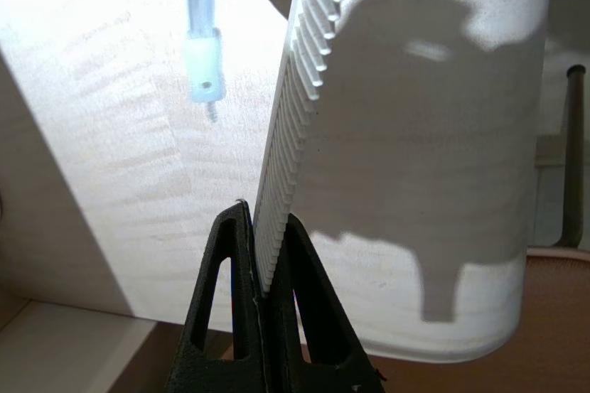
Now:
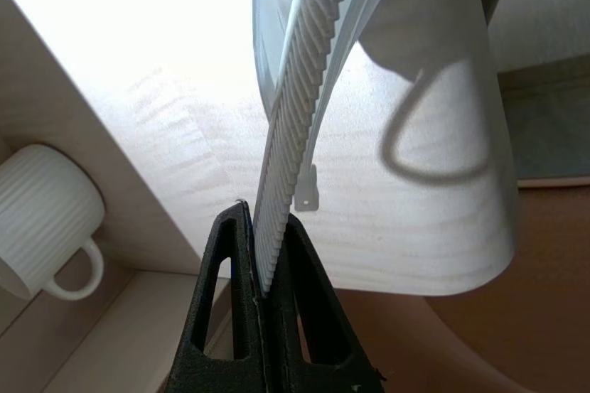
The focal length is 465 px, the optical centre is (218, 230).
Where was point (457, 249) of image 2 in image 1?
[478, 307]
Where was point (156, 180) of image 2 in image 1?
[83, 181]
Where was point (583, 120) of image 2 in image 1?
hidden
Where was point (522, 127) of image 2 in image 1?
hidden
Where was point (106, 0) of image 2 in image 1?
out of view
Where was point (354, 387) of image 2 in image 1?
on the gripper
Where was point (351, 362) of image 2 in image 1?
on the gripper
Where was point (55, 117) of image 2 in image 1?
out of view
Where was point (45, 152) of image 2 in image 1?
out of view
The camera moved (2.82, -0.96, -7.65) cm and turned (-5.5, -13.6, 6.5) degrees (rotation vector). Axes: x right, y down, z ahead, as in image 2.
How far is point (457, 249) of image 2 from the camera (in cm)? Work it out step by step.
In image 1: (478, 307)
Lens distortion: small
Corrected for the turn = (478, 307) rotated by (5.5, 13.6, -6.5) degrees = (651, 230)
Parallax in x = 651 − 457 = 194 px
Pixels from centre = 651 − 218 = 433 px
Depth = (focal length × move right − pixels from centre × move ahead) / parallax = (465 × 2.82 − 433 × (-7.65)) / 194 = (1311.3 − (-3312.45)) / 194 = 4623.75 / 194 = 23.8 cm
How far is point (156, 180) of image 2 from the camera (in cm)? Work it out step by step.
In image 1: (83, 181)
Lens distortion: small
Corrected for the turn = (83, 181) rotated by (5.5, 13.6, -6.5) degrees = (189, 147)
Parallax in x = 189 − 156 = 33 px
Pixels from centre = 189 − 218 = -29 px
Depth = (focal length × move right − pixels from centre × move ahead) / parallax = (465 × 2.82 − (-29) × (-7.65)) / 33 = (1311.3 − 221.85) / 33 = 1089.45 / 33 = 33.0 cm
